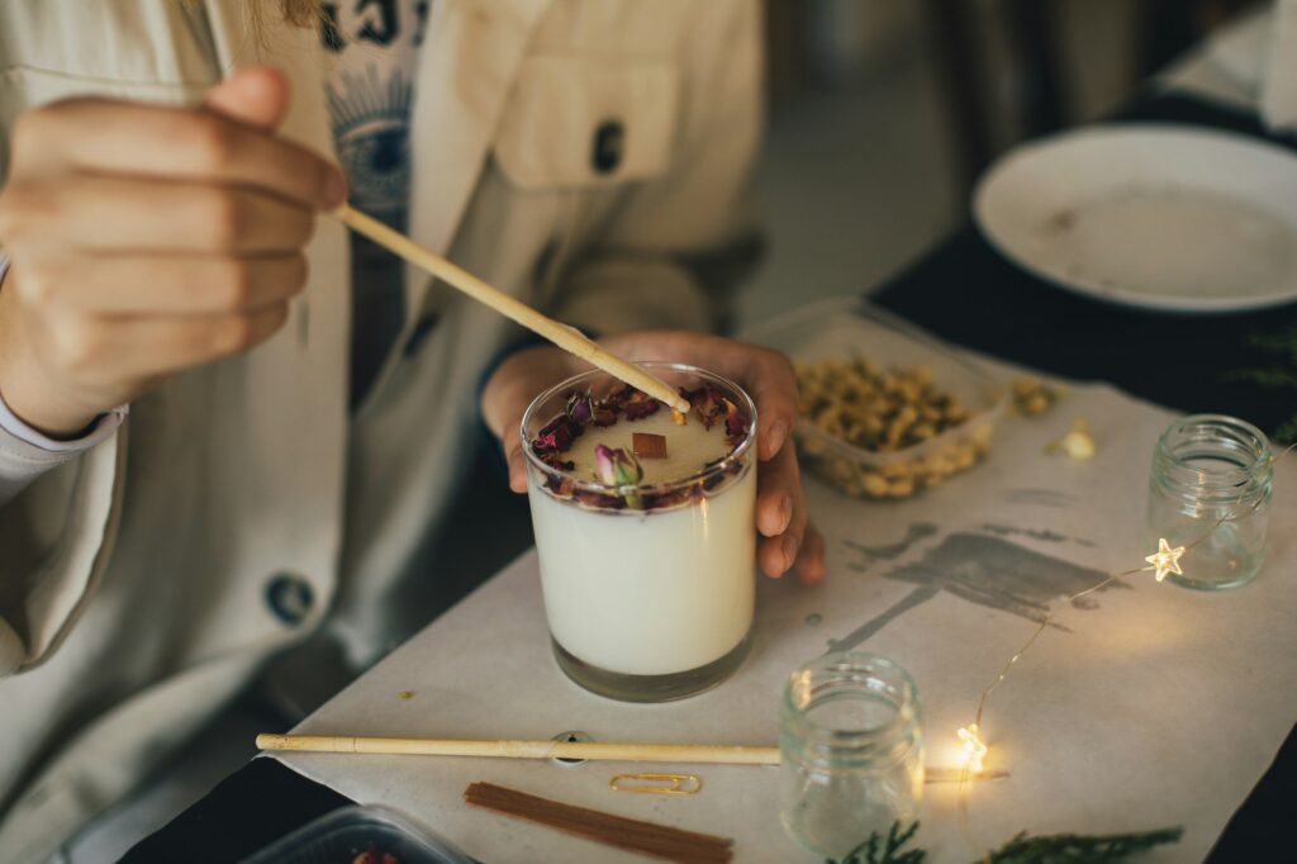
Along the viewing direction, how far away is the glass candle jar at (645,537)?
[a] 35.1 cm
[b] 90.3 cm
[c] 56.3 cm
c
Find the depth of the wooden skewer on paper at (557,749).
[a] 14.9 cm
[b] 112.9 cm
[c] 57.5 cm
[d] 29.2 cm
c
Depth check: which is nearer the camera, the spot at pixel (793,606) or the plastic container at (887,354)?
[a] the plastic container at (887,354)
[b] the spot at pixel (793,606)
b
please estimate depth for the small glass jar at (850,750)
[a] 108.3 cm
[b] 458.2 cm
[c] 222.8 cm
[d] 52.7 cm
d
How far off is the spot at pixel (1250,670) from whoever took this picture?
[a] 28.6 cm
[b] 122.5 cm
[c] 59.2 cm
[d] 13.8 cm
c
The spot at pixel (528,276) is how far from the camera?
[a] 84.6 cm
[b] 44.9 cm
a
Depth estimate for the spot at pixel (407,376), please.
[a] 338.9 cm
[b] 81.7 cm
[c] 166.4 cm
b
